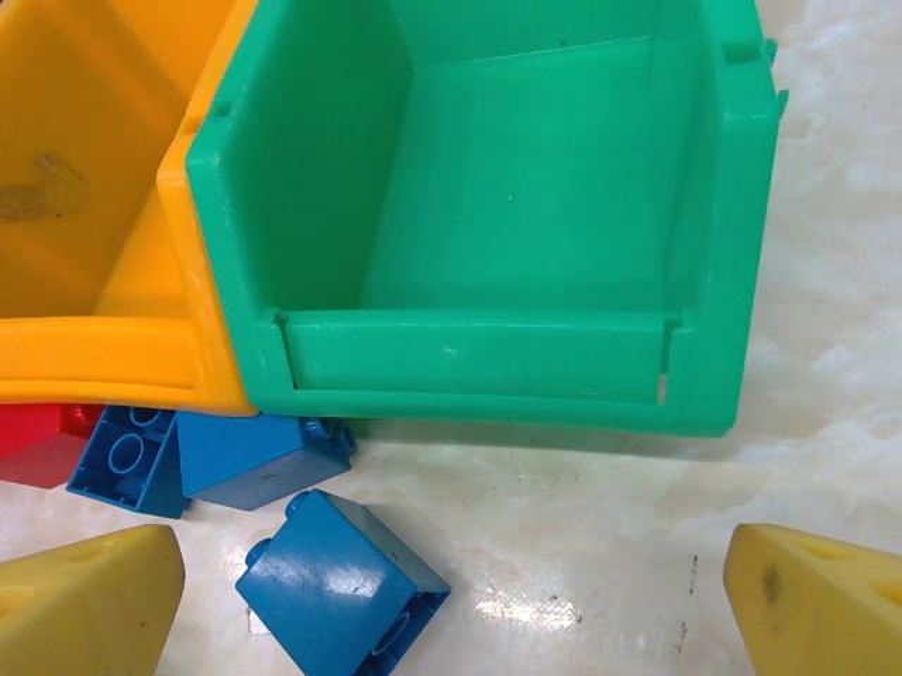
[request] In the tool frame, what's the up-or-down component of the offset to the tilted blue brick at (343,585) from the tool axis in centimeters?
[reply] Down: 3.7 centimeters.
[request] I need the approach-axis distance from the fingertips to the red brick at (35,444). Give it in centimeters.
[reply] Approximately 7.9 centimeters.
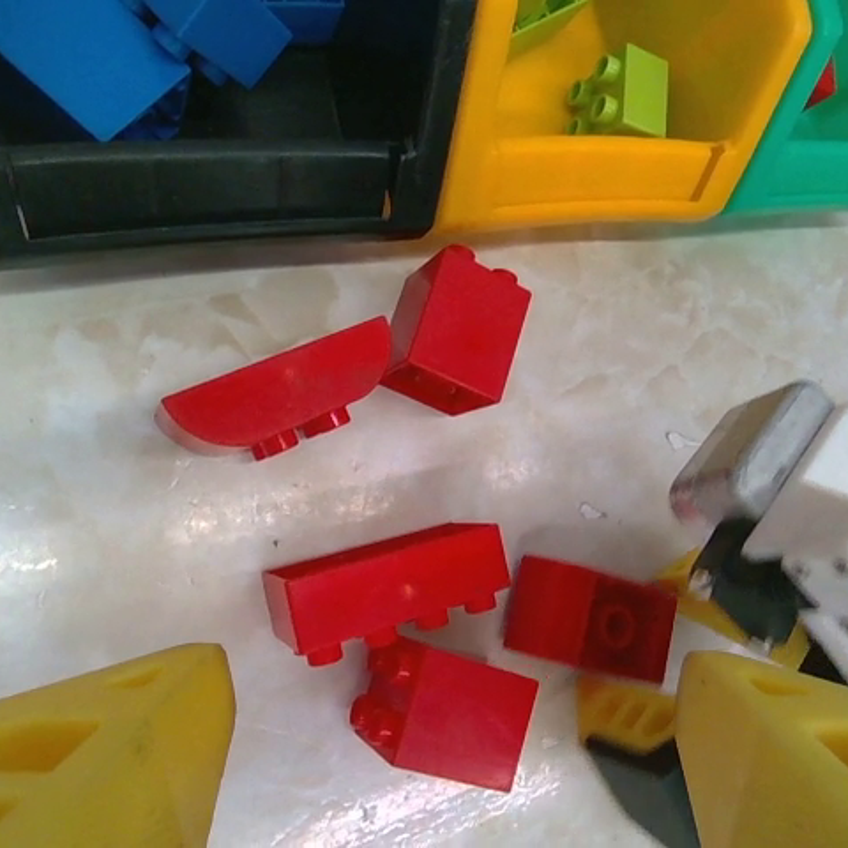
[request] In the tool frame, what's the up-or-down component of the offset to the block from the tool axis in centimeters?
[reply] Up: 0.9 centimeters.
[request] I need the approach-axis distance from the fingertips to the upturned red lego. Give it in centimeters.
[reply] Approximately 10.2 centimeters.
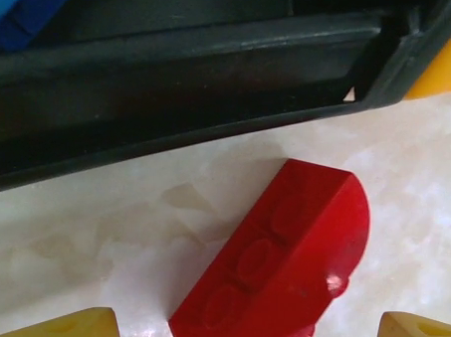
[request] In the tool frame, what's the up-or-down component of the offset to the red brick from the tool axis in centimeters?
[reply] Up: 1.1 centimeters.
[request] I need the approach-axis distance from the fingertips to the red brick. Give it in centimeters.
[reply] Approximately 0.7 centimeters.
